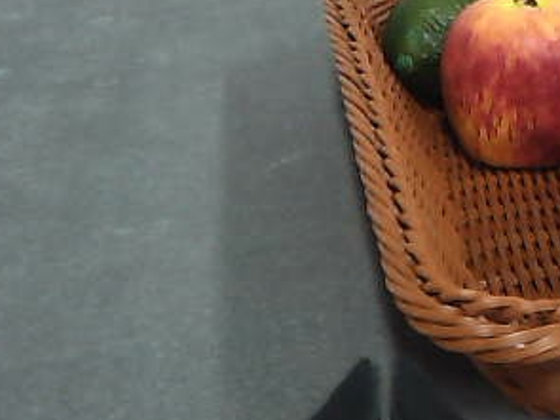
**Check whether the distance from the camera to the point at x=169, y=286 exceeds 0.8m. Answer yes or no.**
no

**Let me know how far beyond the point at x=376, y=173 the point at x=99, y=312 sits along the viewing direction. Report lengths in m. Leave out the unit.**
0.061

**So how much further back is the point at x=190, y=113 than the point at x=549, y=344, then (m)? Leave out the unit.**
0.254

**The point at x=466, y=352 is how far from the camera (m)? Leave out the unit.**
0.211

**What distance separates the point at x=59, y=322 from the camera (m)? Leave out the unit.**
0.333

